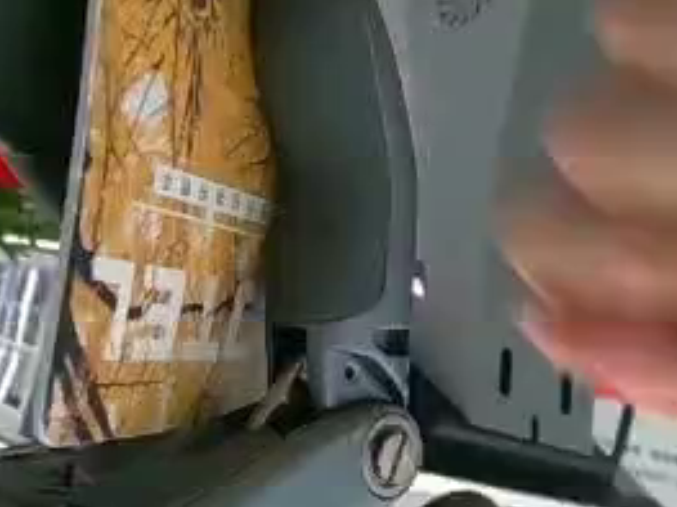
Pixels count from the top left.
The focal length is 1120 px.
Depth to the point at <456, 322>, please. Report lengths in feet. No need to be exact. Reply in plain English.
4 ft from the camera.
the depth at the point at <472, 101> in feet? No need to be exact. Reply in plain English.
4 ft from the camera.
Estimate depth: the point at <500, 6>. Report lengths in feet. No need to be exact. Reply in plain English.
Approximately 4 ft.
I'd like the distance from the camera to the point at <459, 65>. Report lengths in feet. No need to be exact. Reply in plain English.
The point at <459, 65> sits about 4 ft away.
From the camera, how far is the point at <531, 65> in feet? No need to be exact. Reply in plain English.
I'd say 4 ft.
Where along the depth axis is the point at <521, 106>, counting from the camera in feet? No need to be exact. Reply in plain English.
It's 4 ft away.
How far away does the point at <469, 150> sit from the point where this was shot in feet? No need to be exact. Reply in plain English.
4 ft, roughly.
